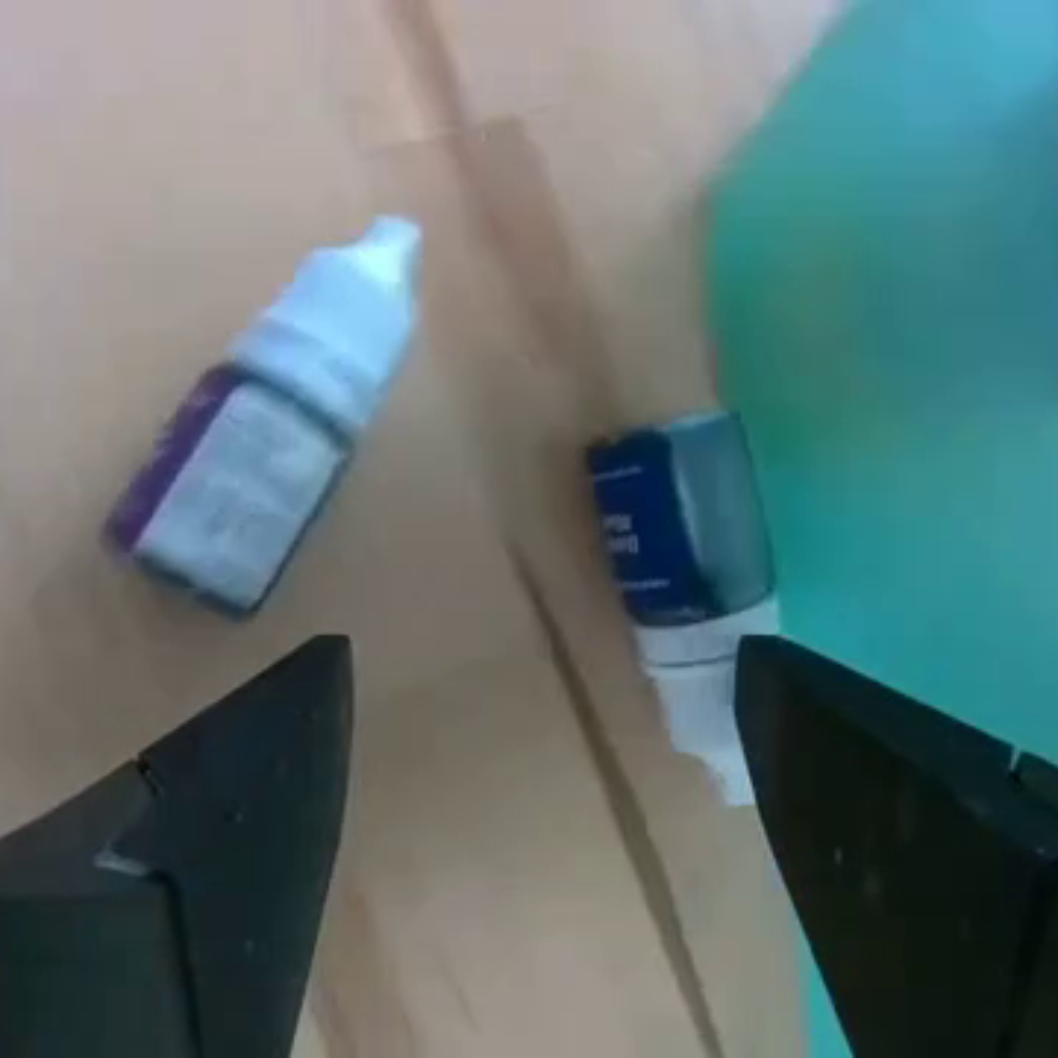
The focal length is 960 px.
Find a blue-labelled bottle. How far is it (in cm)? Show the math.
Position in the image: (674, 574)
Edges: (632, 627), (773, 598)
Size in the image = √((773 − 632)² + (627 − 598)²) = 144 px
Physical size ≈ 1.7 cm
Depth = focal length × physical size ÷ size in the image = 960 × 1.7 ÷ 144 = 11.3 cm
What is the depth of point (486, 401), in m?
0.124
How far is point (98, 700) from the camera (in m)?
0.110
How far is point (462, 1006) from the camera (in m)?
0.118
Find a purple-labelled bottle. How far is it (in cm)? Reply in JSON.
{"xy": [254, 418], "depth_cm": 10.4}
